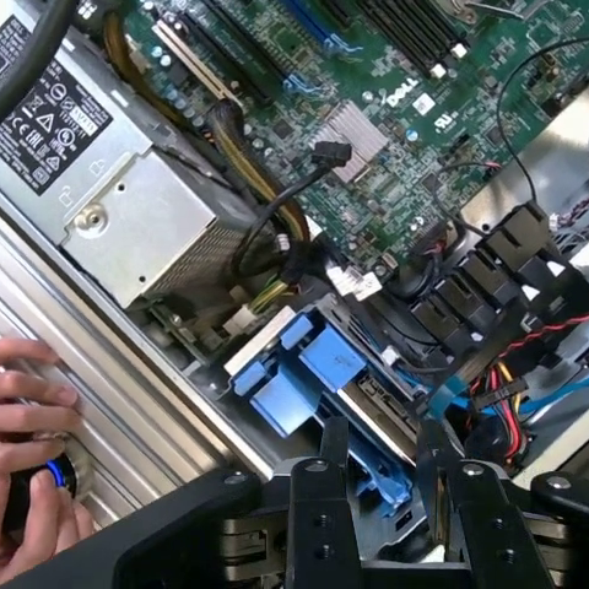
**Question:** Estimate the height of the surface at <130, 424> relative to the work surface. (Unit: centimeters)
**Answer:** 0.0

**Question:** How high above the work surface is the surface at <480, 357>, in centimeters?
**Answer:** 18.9

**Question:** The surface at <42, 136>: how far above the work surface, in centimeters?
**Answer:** 16.6

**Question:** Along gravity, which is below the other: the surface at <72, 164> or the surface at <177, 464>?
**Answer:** surface at <177, 464>

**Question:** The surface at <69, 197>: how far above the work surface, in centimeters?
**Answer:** 16.7

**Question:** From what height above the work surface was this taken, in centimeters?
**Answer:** 38.8

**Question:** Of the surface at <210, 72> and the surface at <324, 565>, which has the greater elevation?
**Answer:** surface at <324, 565>

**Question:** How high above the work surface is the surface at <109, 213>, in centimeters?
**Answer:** 16.6

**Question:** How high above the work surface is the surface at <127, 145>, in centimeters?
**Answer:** 16.6

